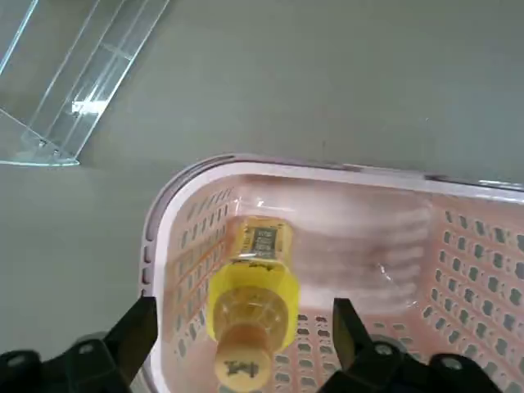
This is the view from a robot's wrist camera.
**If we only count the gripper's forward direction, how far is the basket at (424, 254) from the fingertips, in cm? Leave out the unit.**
20.3

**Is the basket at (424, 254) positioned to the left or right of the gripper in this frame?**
right

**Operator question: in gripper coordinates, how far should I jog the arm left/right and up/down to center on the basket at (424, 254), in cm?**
right by 18.8, down by 3.5

